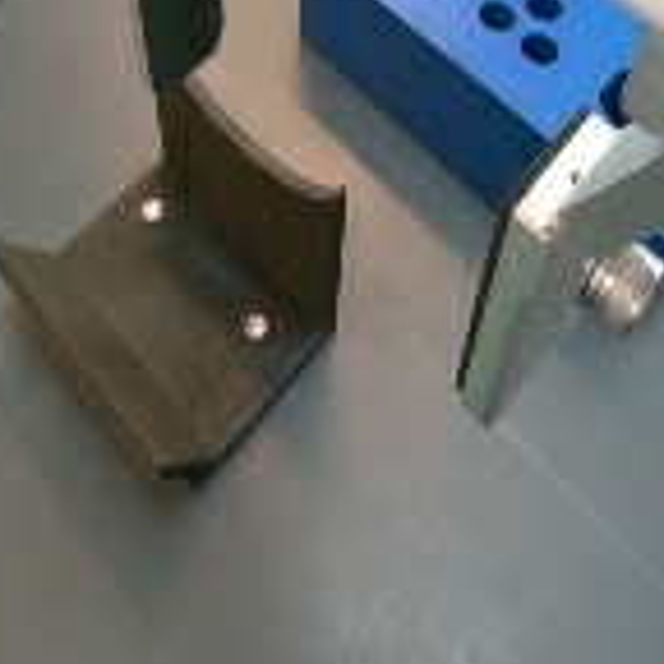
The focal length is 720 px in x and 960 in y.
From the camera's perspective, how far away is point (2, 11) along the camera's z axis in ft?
1.428

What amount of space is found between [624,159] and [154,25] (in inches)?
3.87

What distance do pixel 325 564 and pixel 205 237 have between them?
0.452 ft

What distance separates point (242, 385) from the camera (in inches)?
12.76

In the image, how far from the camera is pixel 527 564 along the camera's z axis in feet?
0.996

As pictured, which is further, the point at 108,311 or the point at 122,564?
the point at 108,311

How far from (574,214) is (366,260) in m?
0.261

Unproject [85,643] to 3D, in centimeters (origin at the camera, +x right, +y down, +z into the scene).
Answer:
(-9.8, 9.3, 27.9)

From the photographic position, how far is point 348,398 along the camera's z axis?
1.090 ft

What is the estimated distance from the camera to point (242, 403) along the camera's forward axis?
12.61 inches

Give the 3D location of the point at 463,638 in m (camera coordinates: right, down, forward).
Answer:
(0.052, 0.092, 0.289)

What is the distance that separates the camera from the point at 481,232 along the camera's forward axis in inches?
14.92

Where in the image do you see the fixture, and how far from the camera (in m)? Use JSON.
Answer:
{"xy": [172, 306], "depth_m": 0.340}

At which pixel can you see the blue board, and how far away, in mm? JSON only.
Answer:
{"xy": [472, 43], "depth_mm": 364}

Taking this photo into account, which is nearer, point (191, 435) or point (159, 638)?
point (159, 638)

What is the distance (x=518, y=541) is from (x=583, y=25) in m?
0.202

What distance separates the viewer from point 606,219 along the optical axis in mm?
104

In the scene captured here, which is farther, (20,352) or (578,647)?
(20,352)

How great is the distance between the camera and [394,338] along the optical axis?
1.141 ft
